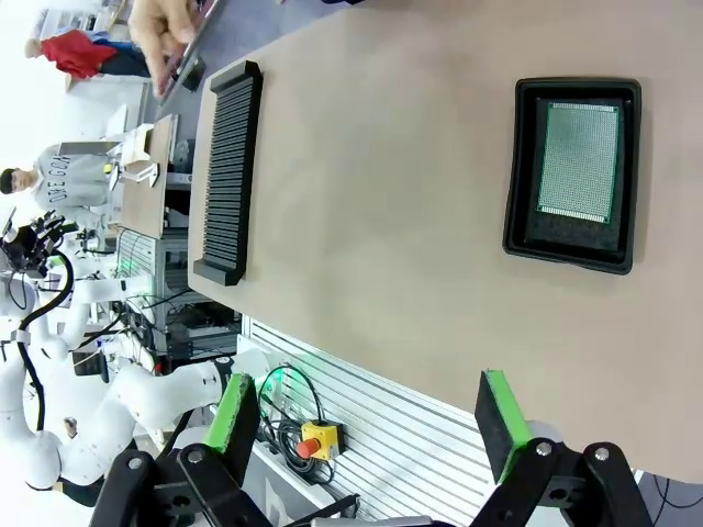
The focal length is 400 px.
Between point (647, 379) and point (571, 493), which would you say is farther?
point (647, 379)

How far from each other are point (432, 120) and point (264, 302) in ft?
1.579

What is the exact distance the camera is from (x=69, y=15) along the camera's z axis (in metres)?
2.926

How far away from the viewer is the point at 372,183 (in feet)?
1.838

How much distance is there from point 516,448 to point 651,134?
36.8 centimetres

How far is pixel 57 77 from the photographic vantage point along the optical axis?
337.7 cm

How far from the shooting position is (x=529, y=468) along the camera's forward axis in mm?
84

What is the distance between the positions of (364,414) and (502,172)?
0.586 meters

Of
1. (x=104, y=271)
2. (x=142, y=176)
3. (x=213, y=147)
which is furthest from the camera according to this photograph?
(x=104, y=271)

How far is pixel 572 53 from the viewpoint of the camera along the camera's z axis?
13.39 inches

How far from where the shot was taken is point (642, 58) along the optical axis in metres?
0.285

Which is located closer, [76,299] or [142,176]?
[76,299]

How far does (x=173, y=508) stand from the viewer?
3.19 inches

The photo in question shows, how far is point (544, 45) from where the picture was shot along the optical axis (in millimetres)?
363

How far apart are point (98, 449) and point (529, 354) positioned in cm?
89.0

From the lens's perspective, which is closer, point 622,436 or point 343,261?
point 622,436

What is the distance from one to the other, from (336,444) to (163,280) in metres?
1.410

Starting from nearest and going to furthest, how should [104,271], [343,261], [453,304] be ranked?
[453,304] → [343,261] → [104,271]

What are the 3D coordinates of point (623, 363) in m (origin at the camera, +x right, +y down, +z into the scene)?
(0.274, 0.094, 0.327)

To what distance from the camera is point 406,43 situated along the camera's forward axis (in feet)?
1.645

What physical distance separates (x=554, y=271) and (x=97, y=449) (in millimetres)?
948

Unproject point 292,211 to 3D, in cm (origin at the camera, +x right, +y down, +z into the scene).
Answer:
(-10.8, -10.8, 69.9)

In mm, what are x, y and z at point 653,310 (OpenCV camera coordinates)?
(293, 38, 305)
